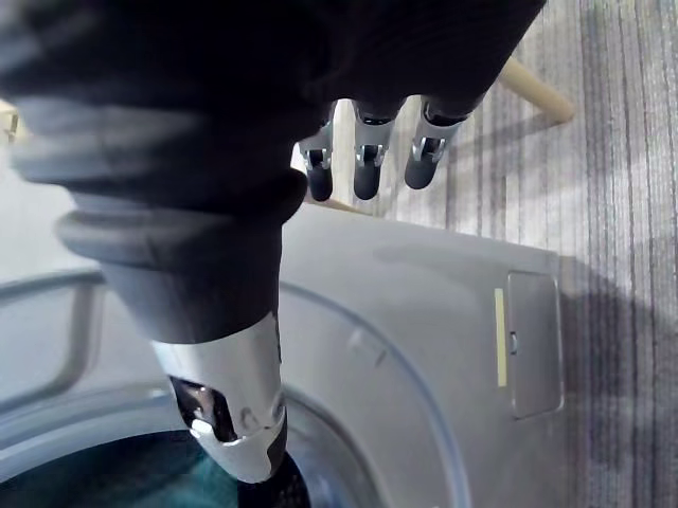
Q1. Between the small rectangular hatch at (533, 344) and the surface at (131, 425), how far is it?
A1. The distance is about 39.4 centimeters.

